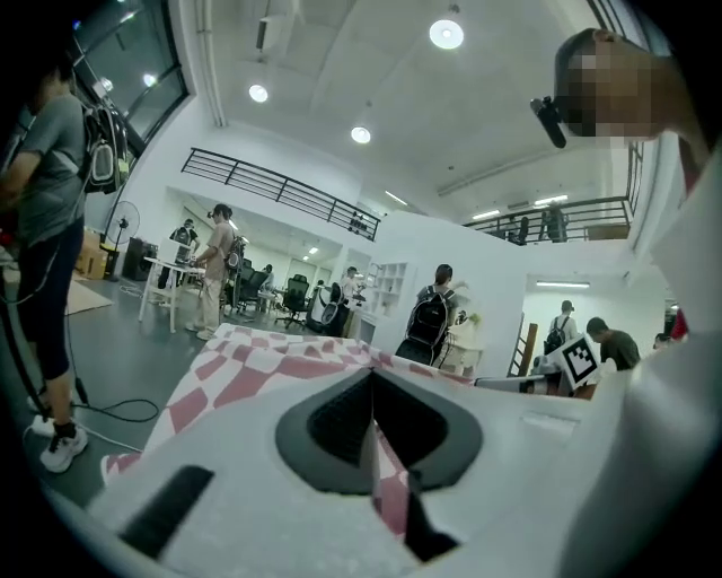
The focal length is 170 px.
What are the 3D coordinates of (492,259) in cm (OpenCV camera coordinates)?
(168.8, -36.8, 198.8)

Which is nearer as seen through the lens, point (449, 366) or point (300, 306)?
point (449, 366)

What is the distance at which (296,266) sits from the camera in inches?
326.43

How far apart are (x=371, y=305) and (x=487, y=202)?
633.0cm

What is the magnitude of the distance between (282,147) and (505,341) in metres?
6.605

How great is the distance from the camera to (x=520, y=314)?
154.6 cm

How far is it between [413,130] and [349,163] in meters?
2.238

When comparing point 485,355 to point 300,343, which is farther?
point 485,355

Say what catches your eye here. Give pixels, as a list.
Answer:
- tablecloth (390, 480)

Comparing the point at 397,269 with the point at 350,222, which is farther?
the point at 350,222

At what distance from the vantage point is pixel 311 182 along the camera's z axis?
436.3 cm

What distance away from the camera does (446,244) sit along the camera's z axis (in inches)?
108.54

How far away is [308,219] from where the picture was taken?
4280 mm

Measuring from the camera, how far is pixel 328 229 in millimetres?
4547

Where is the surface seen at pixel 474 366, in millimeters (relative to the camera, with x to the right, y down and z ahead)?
(1282, 953, 1737)

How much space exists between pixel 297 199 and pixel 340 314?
3375 mm

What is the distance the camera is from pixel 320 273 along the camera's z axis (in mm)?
8918

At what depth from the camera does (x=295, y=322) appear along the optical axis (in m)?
3.762
